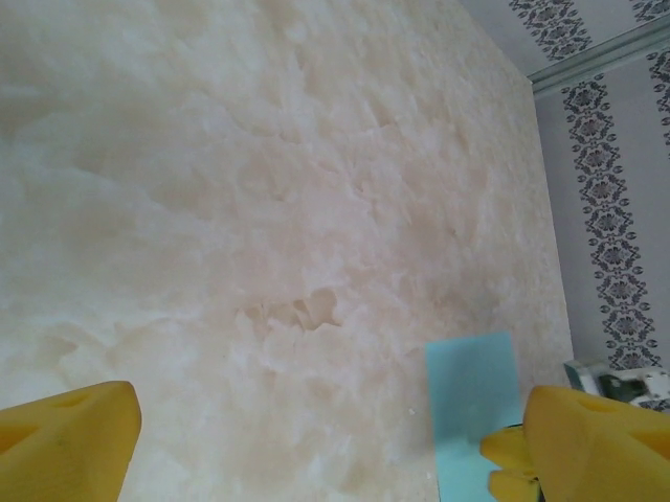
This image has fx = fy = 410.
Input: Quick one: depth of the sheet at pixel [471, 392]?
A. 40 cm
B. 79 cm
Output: A. 40 cm
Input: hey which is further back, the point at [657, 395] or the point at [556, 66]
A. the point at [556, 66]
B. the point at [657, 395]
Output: A. the point at [556, 66]
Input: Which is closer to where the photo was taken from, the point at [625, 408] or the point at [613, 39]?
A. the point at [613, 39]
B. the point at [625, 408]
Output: B. the point at [625, 408]
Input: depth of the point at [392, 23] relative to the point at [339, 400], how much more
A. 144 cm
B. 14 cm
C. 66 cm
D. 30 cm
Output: B. 14 cm
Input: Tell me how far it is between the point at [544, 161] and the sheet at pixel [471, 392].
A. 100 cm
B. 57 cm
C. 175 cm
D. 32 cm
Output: B. 57 cm
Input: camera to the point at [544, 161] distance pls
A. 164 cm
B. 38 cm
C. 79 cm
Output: C. 79 cm
